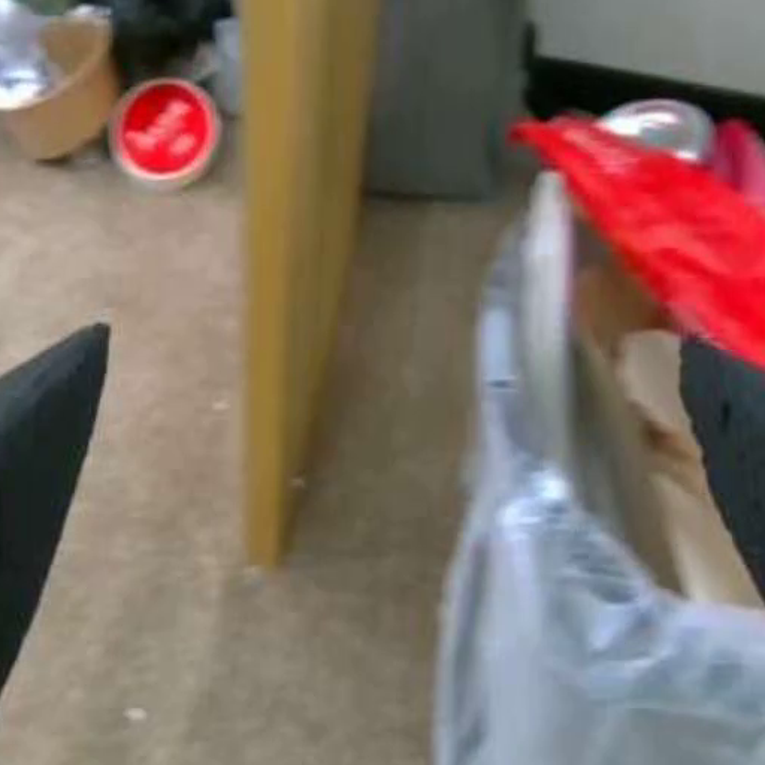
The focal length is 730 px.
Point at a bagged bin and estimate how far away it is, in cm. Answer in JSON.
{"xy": [578, 691], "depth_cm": 24.2}
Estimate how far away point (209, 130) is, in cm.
91.6
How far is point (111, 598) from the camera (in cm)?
51.2
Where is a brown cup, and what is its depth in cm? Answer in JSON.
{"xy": [63, 99], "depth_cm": 89.0}
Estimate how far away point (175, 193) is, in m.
0.925
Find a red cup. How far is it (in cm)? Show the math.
Position in the image: (166, 132)
Edge pixels: (113, 116), (218, 147)
Apparent size = √((218 - 113)² + (147 - 116)²) = 109 px
Real size ≈ 13.3 cm
Depth = focal length × real size / apparent size = 730 × 13.3 / 109 = 89.1 cm
